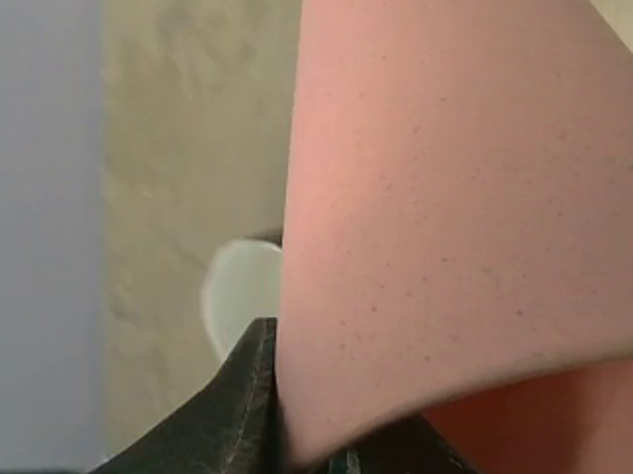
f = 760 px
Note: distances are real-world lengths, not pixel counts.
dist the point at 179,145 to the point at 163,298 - 12.7 cm.
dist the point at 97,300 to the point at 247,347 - 58.1 cm.
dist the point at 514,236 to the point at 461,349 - 1.7 cm.
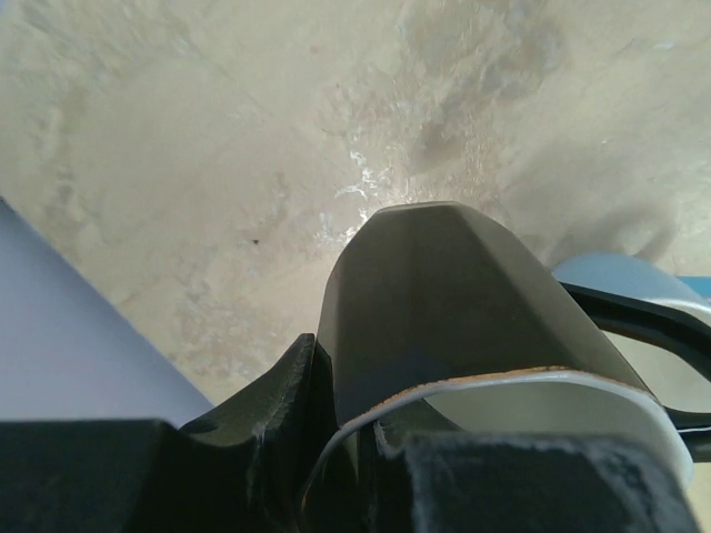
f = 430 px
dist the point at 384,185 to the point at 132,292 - 24.2 cm.
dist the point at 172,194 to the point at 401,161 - 17.8 cm.
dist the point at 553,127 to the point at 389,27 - 11.5 cm.
